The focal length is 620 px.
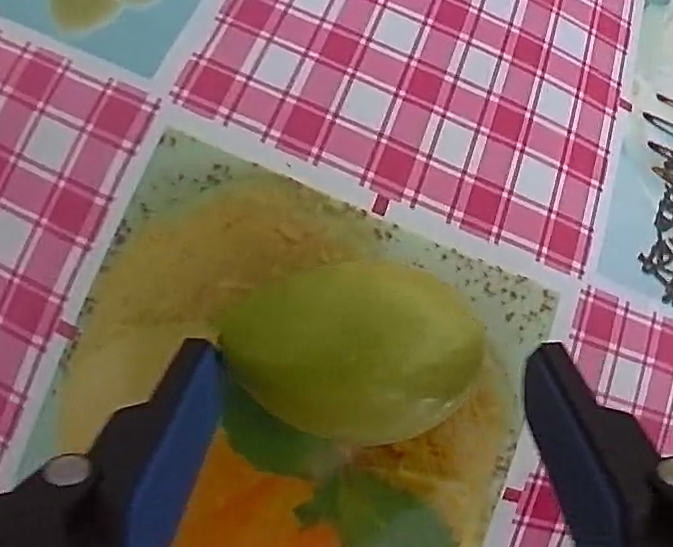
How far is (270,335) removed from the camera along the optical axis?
4.69 inches

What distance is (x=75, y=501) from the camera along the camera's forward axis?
2.87 inches

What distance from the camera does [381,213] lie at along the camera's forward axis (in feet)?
0.501

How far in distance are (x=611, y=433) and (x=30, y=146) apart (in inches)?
5.55

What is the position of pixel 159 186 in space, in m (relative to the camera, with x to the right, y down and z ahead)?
(-0.043, -0.020, 0.143)

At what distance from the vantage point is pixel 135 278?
0.455 ft

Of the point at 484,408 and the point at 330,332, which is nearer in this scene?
the point at 330,332

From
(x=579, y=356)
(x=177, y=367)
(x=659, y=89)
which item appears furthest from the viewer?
(x=659, y=89)

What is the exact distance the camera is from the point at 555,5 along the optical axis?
0.175 metres

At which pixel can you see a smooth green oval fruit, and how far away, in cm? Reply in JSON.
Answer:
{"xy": [351, 354], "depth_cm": 11.6}

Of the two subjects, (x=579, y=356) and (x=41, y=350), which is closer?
(x=41, y=350)

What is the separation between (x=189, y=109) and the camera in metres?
0.147

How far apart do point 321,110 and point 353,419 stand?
0.259 ft

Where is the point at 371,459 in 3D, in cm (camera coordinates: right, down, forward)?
(0.8, 4.5, 14.2)

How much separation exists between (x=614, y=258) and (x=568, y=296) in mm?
20

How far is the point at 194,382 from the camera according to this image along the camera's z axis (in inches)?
4.11

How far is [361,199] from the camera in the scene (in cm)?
15.2

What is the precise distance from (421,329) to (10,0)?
0.458 feet
